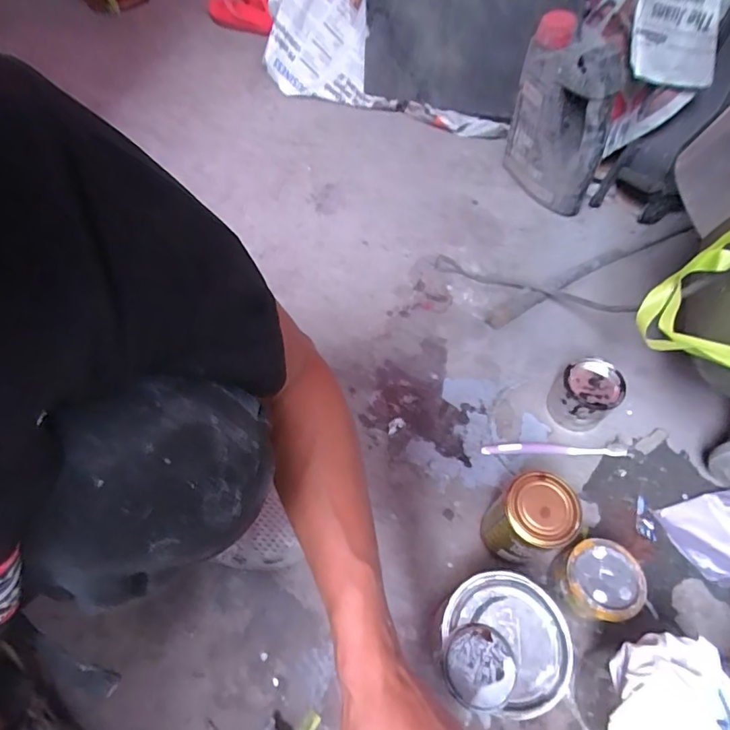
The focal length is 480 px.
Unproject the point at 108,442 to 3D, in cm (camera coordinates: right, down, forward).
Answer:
(-10.3, 3.1, 19.2)

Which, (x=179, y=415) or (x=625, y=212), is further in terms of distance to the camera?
(x=625, y=212)

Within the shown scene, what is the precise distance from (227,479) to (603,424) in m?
0.56

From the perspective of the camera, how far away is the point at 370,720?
281 mm

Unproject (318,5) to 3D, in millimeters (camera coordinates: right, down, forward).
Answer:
(-98, -765, 1017)

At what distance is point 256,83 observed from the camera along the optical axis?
42.51 inches

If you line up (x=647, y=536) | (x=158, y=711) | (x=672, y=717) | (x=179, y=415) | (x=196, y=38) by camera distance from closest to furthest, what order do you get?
1. (x=179, y=415)
2. (x=672, y=717)
3. (x=158, y=711)
4. (x=647, y=536)
5. (x=196, y=38)

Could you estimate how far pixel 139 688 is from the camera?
1.663ft

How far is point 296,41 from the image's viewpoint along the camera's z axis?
41.03 inches

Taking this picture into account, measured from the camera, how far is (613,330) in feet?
2.23

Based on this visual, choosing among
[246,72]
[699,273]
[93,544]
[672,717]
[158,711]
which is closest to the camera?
[93,544]

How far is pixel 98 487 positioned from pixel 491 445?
0.52 metres

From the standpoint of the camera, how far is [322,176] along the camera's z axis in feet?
3.02

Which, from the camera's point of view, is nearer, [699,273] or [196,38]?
[699,273]

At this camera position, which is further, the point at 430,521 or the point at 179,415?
the point at 430,521

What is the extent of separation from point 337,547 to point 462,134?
35.15 inches

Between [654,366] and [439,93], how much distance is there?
2.213 ft

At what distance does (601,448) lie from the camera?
0.62 metres

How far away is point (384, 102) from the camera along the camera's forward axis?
1000mm

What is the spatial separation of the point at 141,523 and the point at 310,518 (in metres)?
0.16

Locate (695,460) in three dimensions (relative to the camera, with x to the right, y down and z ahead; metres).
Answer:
(0.425, 0.123, 0.614)

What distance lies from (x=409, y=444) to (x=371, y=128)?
27.24 inches

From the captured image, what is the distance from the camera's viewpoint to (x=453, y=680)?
0.38 metres
